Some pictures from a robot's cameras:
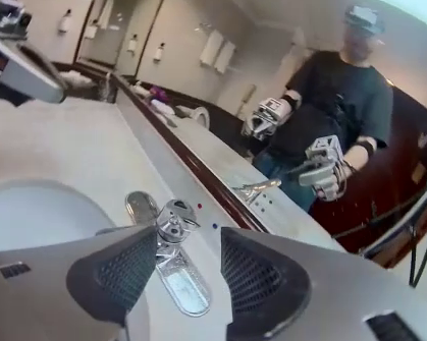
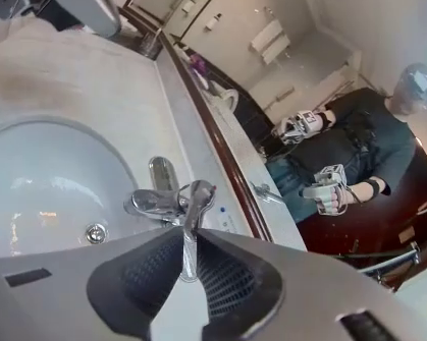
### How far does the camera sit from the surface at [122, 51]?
48.5 cm

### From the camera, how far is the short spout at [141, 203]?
17.4 cm

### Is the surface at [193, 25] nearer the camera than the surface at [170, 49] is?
no

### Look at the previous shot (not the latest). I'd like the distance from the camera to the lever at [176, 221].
20.2 cm

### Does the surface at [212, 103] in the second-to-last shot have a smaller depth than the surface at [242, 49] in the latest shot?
no

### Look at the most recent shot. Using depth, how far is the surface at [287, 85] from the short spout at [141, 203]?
193.1 cm

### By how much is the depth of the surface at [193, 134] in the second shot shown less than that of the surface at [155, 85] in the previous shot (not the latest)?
85.7 cm

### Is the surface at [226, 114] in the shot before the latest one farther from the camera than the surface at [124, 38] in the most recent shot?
yes

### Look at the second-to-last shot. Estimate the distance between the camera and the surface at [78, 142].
33.8 cm

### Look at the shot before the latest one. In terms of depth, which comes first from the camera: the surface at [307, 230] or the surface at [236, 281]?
the surface at [236, 281]

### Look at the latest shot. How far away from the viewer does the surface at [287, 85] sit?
153.6 cm

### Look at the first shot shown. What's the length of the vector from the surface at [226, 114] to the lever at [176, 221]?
186.6 cm

